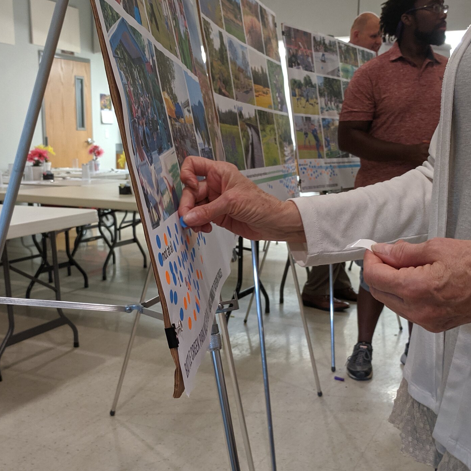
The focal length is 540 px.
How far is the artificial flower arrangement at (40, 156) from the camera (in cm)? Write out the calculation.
Edge pixels: (27, 154), (54, 154)
Physical span ≈ 25.1 cm
Apparent span = 54 - 27 = 27 px
Distance = focal length × physical span / apparent span = 540 × 25.1 / 27 = 502.0 cm
